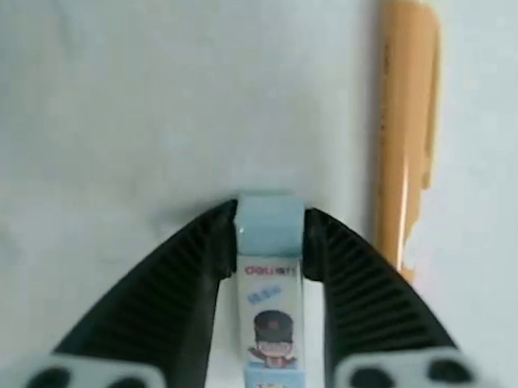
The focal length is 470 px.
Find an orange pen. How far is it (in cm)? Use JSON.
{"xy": [406, 102], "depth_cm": 13.7}
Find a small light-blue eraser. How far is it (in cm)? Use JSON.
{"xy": [270, 317], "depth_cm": 13.8}
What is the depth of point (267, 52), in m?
0.131
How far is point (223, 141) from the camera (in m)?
0.139
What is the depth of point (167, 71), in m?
0.130
